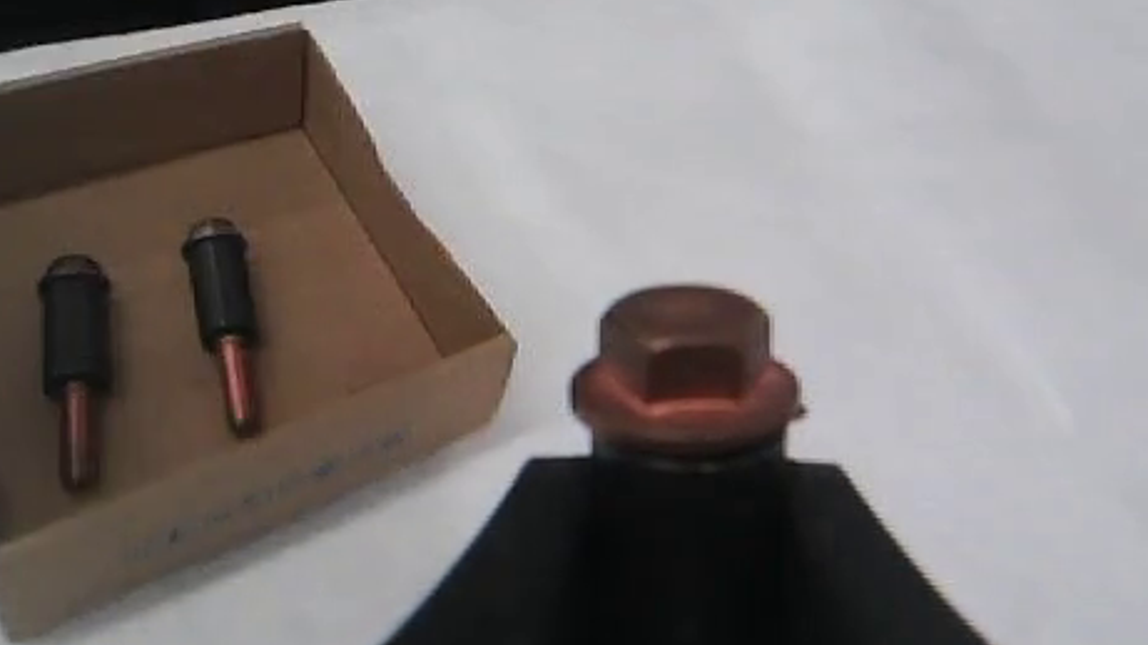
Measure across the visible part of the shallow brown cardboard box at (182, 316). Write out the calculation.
Physical size ~ 17.3 cm
Opposite edges: (75, 74), (275, 524)
Size in pixels = sqrt((275 - 75)**2 + (524 - 74)**2) = 492 px
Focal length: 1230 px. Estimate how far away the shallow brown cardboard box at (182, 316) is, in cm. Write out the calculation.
Distance from the camera = focal length * physical size / size in pixels = 1230 * 17.3 / 492 = 43.2 cm
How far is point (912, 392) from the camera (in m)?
0.507
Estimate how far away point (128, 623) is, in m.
0.365
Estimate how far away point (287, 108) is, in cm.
49.2
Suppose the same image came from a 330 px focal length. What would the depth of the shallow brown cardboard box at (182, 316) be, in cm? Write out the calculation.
Distance from the camera = focal length * physical size / size in pixels = 330 * 17.3 / 492 = 11.6 cm
